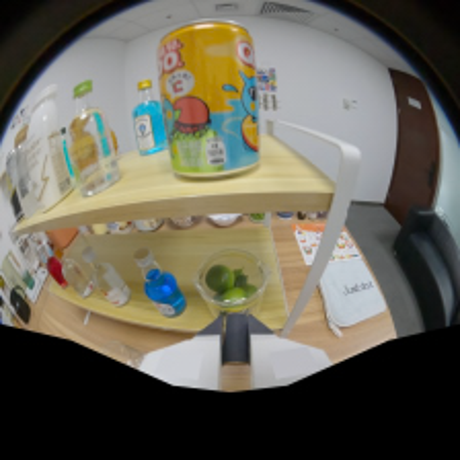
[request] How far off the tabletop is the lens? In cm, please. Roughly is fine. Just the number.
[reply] 37
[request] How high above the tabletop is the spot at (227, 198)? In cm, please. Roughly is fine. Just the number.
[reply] 33
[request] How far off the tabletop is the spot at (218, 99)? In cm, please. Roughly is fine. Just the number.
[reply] 37
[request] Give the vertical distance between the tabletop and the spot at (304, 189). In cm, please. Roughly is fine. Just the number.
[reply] 33
